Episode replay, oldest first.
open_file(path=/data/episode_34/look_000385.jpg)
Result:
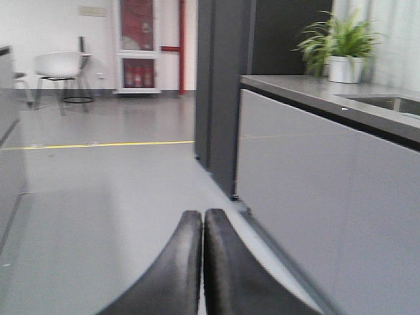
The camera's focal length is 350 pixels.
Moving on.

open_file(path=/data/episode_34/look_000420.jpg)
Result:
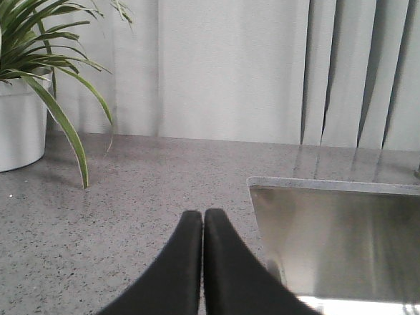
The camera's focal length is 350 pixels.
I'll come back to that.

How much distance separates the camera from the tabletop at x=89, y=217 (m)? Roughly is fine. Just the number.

0.4

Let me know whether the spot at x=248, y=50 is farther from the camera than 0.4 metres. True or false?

True

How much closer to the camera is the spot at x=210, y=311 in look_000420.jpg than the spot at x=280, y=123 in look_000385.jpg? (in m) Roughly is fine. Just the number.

1.6

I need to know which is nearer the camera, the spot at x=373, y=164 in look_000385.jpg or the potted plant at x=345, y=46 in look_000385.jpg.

spot at x=373, y=164 in look_000385.jpg

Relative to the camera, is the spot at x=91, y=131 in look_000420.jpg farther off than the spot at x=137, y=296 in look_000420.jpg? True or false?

True

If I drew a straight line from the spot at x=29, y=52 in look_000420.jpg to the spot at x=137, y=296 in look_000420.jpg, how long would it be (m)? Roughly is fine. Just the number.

0.6

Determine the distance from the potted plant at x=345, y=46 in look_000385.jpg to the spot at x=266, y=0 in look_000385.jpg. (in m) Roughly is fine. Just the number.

0.5

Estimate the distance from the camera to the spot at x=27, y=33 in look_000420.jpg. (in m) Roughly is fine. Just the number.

0.5

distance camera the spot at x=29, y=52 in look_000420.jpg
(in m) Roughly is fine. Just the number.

0.5

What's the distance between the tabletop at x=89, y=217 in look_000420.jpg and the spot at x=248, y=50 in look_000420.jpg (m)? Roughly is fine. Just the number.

0.4

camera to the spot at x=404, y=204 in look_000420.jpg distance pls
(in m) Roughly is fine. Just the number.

0.5

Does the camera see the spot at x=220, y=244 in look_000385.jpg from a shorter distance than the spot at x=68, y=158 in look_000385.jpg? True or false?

True

